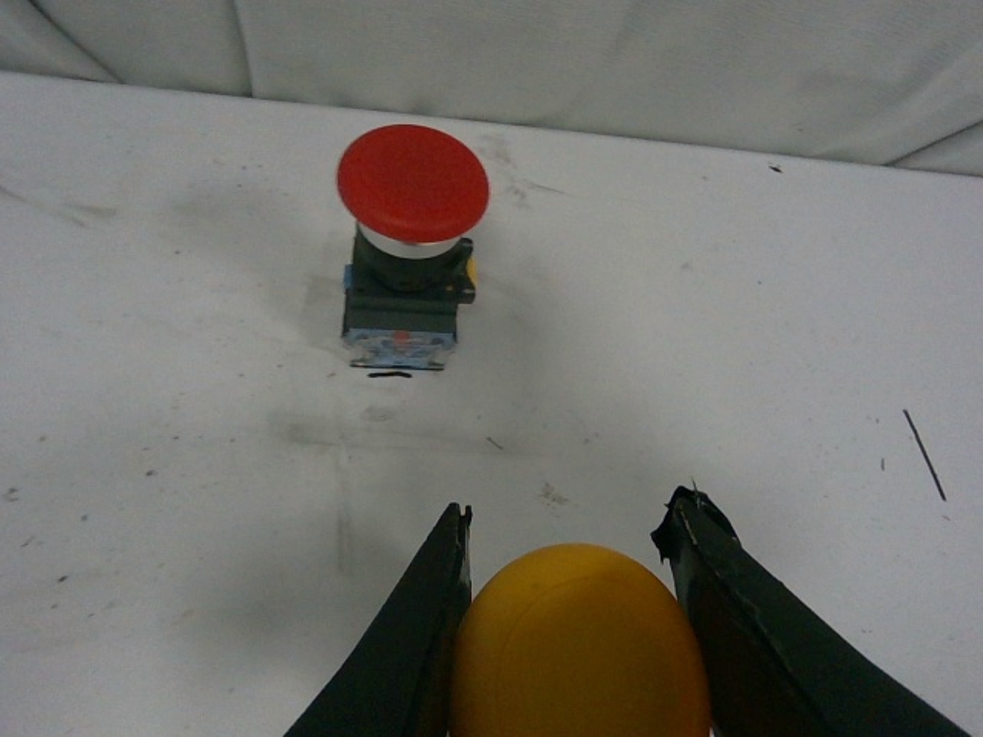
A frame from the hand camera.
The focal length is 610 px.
(1) depth from camera for the red-capped button at [410, 183]
(Unit: centimeters) No need to be exact.
Solution: 15 centimeters
(2) How about the red-capped button at [410, 183], does it exceed 1.6 centimeters across?
Solution: Yep
(3) What's the camera depth reading for the yellow button at [575, 645]? (Unit: centimeters) No need to be exact.
Solution: 8 centimeters
